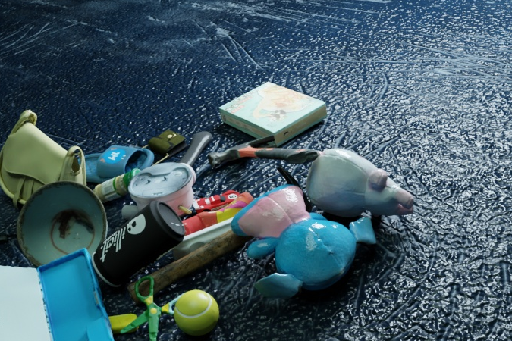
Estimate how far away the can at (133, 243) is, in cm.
112.5
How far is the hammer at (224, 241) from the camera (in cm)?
112.4
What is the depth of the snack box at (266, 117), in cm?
149.4
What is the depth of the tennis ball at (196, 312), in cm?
100.6
